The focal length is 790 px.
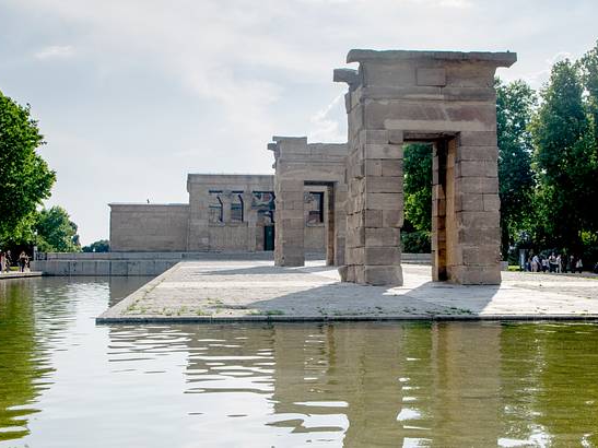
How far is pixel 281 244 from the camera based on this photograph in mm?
44256

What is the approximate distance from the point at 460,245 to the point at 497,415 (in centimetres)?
1753

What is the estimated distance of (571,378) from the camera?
7.23 m

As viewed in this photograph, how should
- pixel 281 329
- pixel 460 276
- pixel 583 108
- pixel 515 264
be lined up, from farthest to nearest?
1. pixel 515 264
2. pixel 583 108
3. pixel 460 276
4. pixel 281 329

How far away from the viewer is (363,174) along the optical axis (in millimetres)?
23179

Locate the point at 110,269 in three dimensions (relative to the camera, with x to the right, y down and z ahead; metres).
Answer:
(-12.48, 3.01, 52.51)

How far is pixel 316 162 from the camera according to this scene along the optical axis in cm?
4190

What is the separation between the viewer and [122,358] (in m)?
8.66

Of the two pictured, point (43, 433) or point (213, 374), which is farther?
point (213, 374)

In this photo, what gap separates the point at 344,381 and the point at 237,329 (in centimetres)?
458

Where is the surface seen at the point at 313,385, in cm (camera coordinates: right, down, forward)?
(13, 143, 697)

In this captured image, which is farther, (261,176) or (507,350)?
(261,176)

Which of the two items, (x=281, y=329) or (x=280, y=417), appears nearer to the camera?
(x=280, y=417)

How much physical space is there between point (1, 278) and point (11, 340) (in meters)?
33.7

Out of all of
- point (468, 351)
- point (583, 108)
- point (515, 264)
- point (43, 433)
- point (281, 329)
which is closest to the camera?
point (43, 433)

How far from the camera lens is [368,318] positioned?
1277cm

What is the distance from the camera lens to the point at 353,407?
19.6ft

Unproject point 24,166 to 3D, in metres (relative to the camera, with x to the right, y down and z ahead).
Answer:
(-17.45, -3.65, 50.44)

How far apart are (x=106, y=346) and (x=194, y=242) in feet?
225

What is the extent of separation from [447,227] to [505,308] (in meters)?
10.1

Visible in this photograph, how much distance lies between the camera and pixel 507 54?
75.1ft

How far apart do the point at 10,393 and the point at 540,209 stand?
42987 mm

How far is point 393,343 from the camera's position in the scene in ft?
32.3
